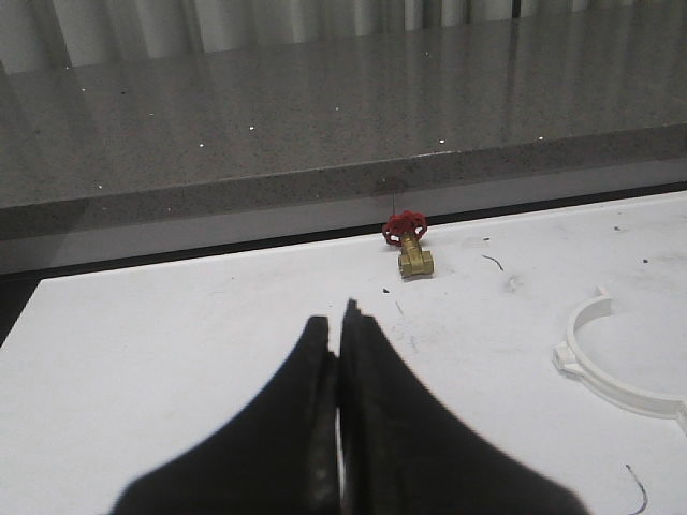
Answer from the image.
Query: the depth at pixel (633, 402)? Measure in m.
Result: 0.398 m.
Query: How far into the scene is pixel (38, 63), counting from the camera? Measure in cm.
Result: 111.5 cm.
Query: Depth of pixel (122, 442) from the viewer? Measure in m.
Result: 0.415 m.
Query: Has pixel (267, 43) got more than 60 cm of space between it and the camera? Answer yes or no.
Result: Yes.
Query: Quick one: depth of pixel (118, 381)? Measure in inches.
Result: 18.5 in.
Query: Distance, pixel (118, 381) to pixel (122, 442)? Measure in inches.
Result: 2.7 in.
